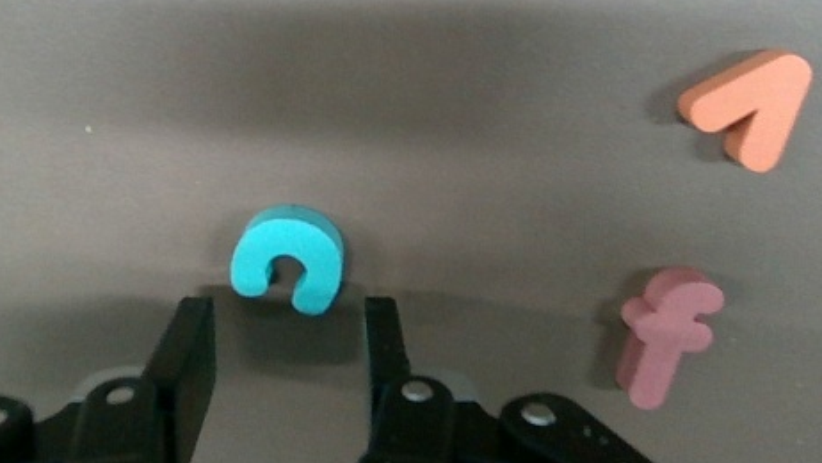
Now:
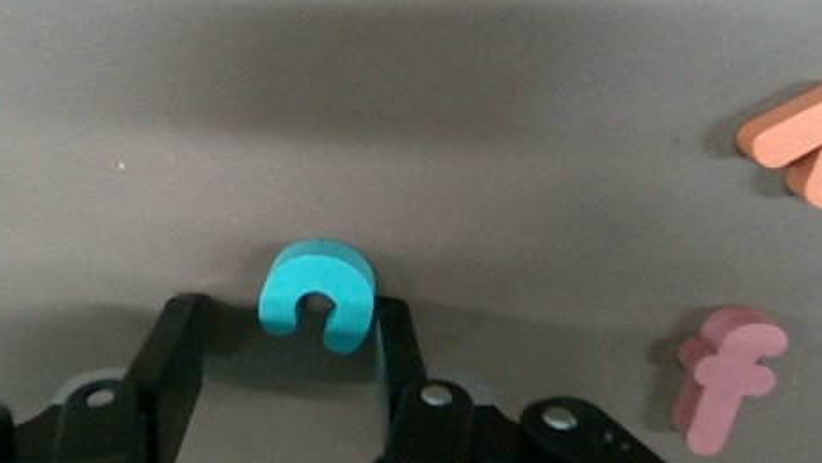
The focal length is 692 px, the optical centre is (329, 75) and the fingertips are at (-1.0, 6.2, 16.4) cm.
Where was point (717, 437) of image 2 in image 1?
[658, 391]
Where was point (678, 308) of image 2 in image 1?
[623, 270]
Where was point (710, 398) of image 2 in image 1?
[651, 354]
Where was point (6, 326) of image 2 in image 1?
[9, 316]
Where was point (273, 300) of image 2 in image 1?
[244, 261]
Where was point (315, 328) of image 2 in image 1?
[285, 290]
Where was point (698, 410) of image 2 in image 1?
[640, 366]
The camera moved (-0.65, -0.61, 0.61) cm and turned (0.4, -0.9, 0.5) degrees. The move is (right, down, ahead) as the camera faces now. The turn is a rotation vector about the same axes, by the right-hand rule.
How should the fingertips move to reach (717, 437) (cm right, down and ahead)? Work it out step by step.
Same point in image 1: (658, 391)
Lens distortion: small
With the camera's turn undone = (658, 391) rotated by (-0.4, 0.9, -0.5) degrees = (675, 396)
Shift in x = 675 − 717 = -42 px
Pixels from centre = 675 − 329 = 346 px
Depth = (focal length × move right − pixels from centre × move ahead) ÷ shift = (692 × (-0.65) − 346 × 0.61) ÷ (-42) = (-449.8 − 211.06) ÷ (-42) = -660.86 ÷ (-42) = 15.7 cm
Right of the camera = (x − centre x) × depth ÷ focal length = (717 − 329) × 15.7 ÷ 692 = 8.8 cm
Down from the camera = (y − centre y) × depth ÷ focal length = (437 − 75) × 15.7 ÷ 692 = 8.2 cm
From the fingertips = (right, down, depth) − fingertips = (8.8, 8.2, 15.7) − (-1.0, 6.2, 16.4) = (9.8, 2.0, -0.7) cm
Between the fingers? no
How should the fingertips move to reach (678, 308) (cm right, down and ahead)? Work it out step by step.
Same point in image 1: (623, 270)
Lens distortion: small
With the camera's turn undone = (623, 270) rotated by (-0.4, 0.9, -0.5) degrees = (638, 274)
Shift in x = 638 − 678 = -40 px
Pixels from centre = 638 − 329 = 309 px
Depth = (focal length × move right − pixels from centre × move ahead) ÷ shift = (692 × (-0.65) − 309 × 0.61) ÷ (-40) = (-449.8 − 188.49) ÷ (-40) = -638.29 ÷ (-40) = 16.0 cm
Right of the camera = (x − centre x) × depth ÷ focal length = (678 − 329) × 16.0 ÷ 692 = 8.1 cm
Down from the camera = (y − centre y) × depth ÷ focal length = (308 − 75) × 16.0 ÷ 692 = 5.4 cm
From the fingertips = (right, down, depth) − fingertips = (8.1, 5.4, 16.0) − (-1.0, 6.2, 16.4) = (9.1, -0.8, -0.4) cm
Between the fingers? no
